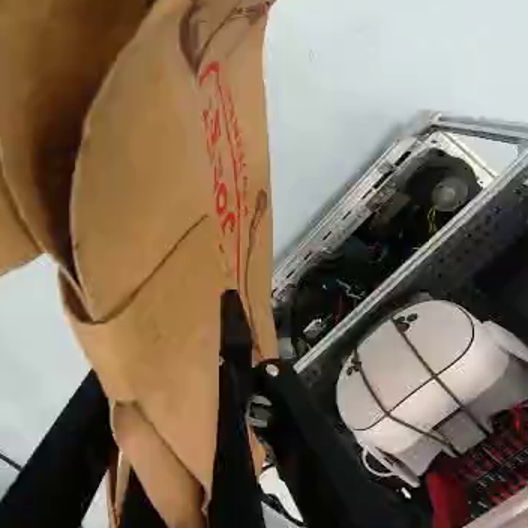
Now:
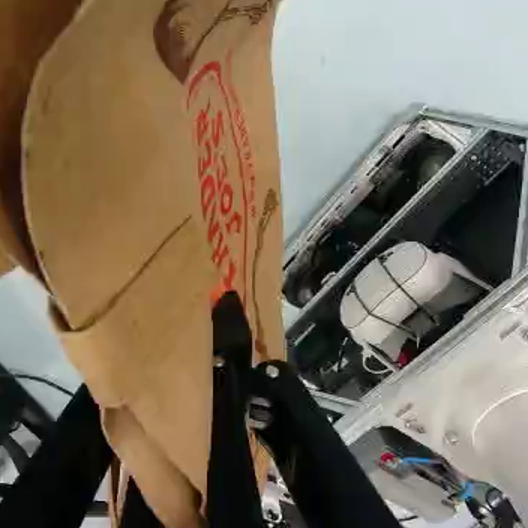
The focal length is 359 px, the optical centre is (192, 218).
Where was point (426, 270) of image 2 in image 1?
[475, 354]
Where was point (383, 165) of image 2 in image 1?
[383, 187]
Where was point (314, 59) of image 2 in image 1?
[301, 52]
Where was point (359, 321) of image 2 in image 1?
[370, 423]
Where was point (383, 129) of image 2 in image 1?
[380, 144]
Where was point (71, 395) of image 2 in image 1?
out of view
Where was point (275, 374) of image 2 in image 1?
on the gripper
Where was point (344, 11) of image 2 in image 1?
out of view
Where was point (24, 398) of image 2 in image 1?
out of view
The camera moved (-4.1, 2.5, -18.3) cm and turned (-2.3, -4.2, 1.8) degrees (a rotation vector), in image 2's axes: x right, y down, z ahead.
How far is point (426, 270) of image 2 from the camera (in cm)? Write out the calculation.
Same point in image 1: (475, 354)
Lens distortion: small
Without the rotation = (475, 354) rotated by (2.3, 4.2, -1.8) degrees = (520, 336)
Disparity in x = 520 − 426 = 94 px
Pixels from centre = 520 − 192 = 328 px
Depth = (focal length × move right − pixels from centre × move ahead) ÷ disparity = (359 × (-4.1) − 328 × (-18.3)) ÷ 94 = (-1471.9 − (-6002.4)) ÷ 94 = 4530.5 ÷ 94 = 48.2 cm
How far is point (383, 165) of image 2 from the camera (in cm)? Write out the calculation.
Same point in image 1: (383, 187)
Lens distortion: small
Without the rotation = (383, 187) rotated by (2.3, 4.2, -1.8) degrees = (418, 164)
Disparity in x = 418 − 383 = 35 px
Pixels from centre = 418 − 192 = 226 px
Depth = (focal length × move right − pixels from centre × move ahead) ÷ disparity = (359 × (-4.1) − 226 × (-18.3)) ÷ 35 = (-1471.9 − (-4135.8)) ÷ 35 = 2663.9 ÷ 35 = 76.1 cm
